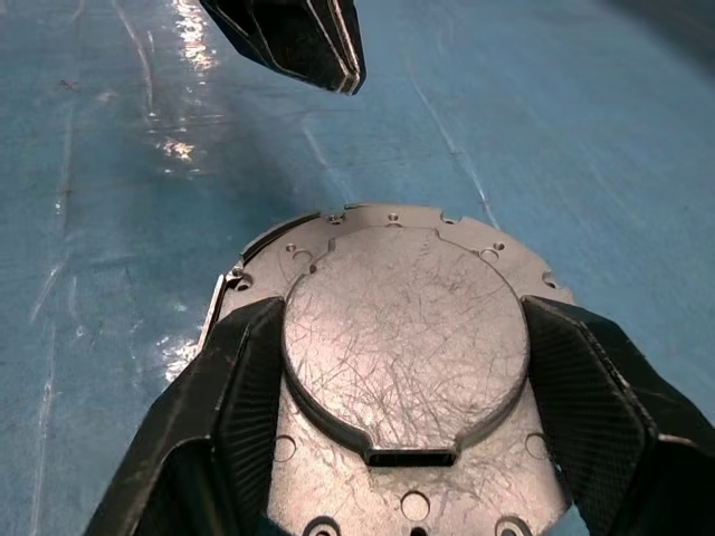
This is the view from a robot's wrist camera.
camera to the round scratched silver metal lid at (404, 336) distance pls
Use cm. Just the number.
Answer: 9.4
